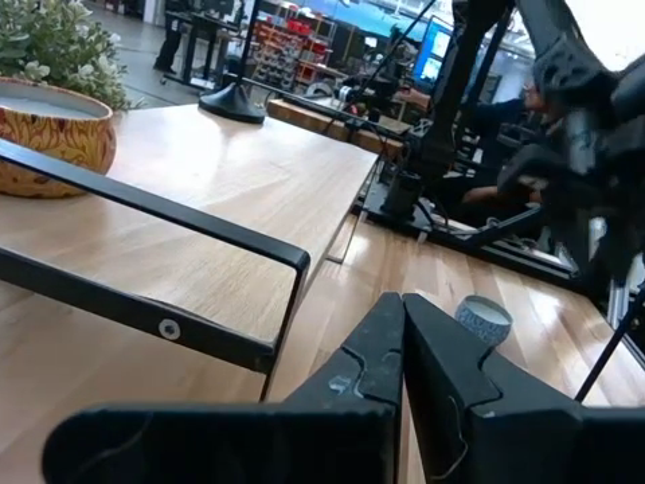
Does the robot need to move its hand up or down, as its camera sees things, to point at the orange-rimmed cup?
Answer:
up
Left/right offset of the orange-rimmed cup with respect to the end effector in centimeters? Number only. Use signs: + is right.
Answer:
-15.7
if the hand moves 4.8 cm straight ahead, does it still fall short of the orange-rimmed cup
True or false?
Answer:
true
